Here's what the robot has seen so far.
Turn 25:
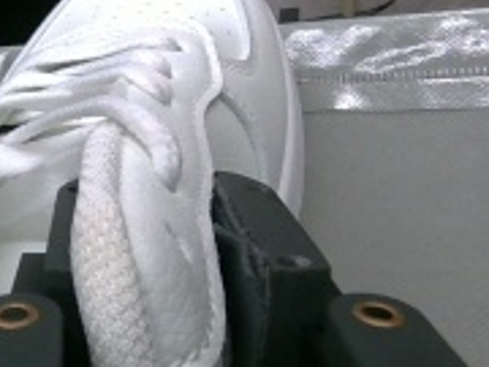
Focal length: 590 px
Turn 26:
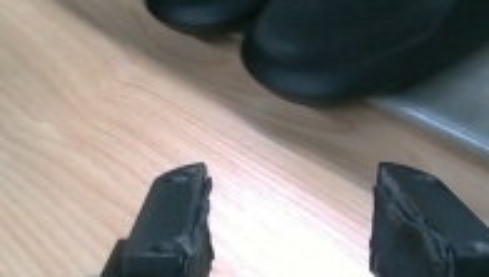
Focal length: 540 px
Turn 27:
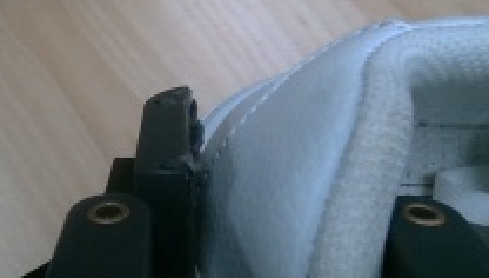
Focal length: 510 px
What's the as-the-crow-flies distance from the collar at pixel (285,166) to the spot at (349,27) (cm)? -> about 13.0 centimeters
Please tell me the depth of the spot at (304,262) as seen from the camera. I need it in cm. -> about 7.6 centimeters
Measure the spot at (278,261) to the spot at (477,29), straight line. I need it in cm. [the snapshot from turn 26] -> about 13.5 centimeters
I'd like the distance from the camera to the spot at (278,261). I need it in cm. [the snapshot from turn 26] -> about 22.8 centimeters
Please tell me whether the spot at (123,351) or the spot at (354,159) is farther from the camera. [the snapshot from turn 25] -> the spot at (354,159)
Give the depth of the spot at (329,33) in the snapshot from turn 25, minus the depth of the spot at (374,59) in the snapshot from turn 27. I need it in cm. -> 13.8 centimeters
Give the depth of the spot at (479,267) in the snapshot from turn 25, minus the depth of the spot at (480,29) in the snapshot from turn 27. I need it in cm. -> 8.4 centimeters
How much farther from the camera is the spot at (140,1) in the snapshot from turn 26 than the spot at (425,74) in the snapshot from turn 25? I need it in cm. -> 15.9 centimeters
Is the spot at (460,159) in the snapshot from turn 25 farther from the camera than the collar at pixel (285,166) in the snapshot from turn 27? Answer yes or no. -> yes
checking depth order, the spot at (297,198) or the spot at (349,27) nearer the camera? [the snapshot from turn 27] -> the spot at (297,198)
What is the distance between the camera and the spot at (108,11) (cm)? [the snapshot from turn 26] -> about 37.7 centimeters
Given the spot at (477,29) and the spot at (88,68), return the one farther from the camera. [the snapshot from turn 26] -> the spot at (88,68)
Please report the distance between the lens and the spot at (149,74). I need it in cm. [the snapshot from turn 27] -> about 19.7 centimeters
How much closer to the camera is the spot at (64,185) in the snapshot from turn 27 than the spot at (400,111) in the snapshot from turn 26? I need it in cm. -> 6.4 centimeters
